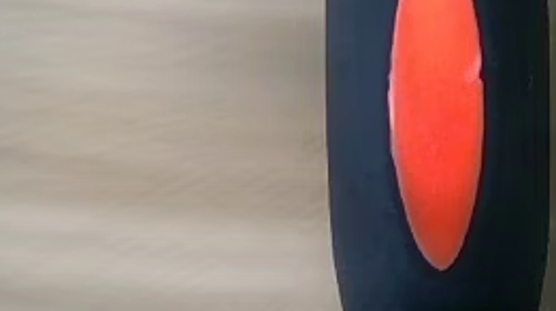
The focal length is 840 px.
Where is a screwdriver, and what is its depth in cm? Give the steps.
Position in the image: (437, 246)
Edge pixels: (341, 292), (540, 292)
Apparent size = 540 - 341 = 199 px
True size ~ 2.1 cm
Distance from the camera = focal length * true size / apparent size = 840 * 2.1 / 199 = 8.9 cm
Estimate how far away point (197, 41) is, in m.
0.122
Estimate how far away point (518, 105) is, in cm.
8.3
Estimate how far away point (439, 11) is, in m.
0.082
